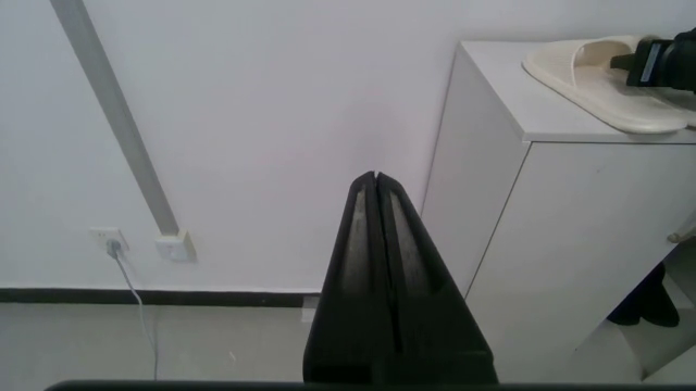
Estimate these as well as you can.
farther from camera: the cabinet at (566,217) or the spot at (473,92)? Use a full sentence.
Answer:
Measured from the camera, the farther of the cabinet at (566,217) and the spot at (473,92) is the spot at (473,92).
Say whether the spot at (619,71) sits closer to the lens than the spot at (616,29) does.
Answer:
Yes.
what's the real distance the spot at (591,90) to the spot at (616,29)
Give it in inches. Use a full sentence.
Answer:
The Euclidean distance from the spot at (591,90) to the spot at (616,29) measures 9.6 in.
